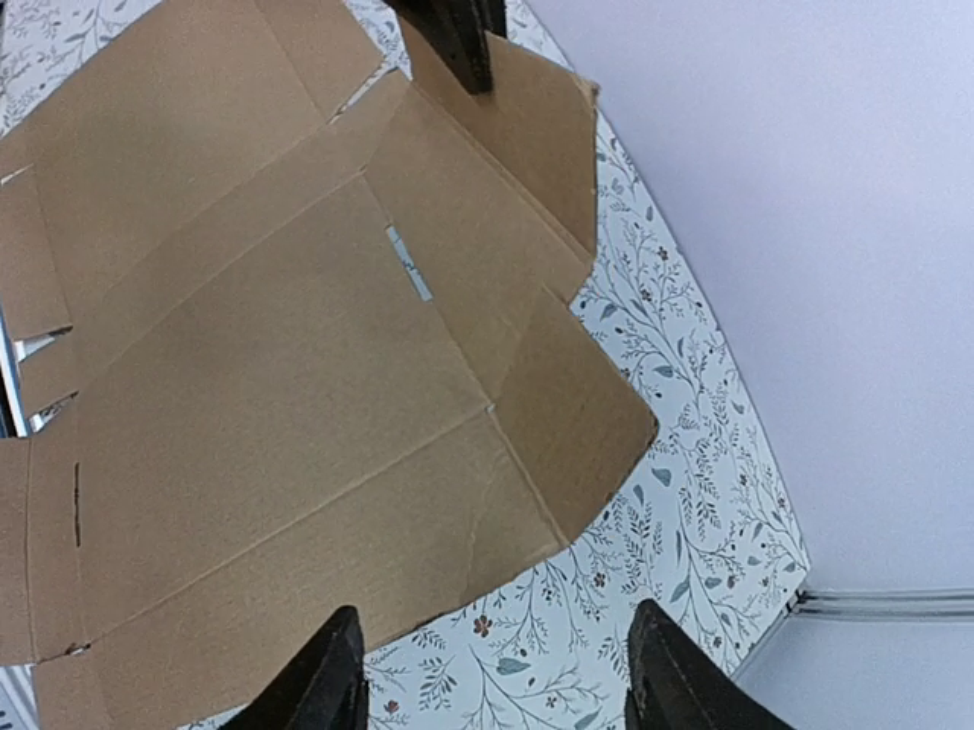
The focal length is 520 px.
The separation between the fingertips and the box located at <296, 437> measures 146 mm.
